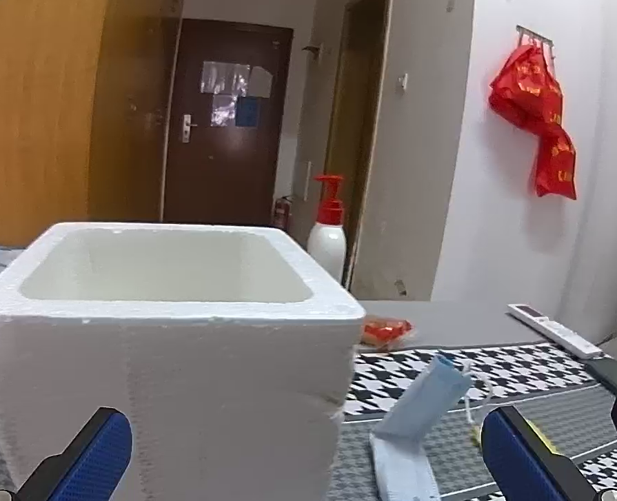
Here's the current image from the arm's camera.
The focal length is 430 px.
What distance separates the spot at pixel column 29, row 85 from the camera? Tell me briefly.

Roughly 113.9 cm from the viewpoint.

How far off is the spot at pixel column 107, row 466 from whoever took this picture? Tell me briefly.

I'd say 8.8 cm.

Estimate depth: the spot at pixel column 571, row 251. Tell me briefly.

Estimated at 170.0 cm.

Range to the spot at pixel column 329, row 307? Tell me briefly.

Looks like 19.1 cm.

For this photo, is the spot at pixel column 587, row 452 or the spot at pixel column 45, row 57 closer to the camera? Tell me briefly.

The spot at pixel column 587, row 452 is closer to the camera.

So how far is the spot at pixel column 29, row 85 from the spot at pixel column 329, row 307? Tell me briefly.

Looks like 147.2 cm.

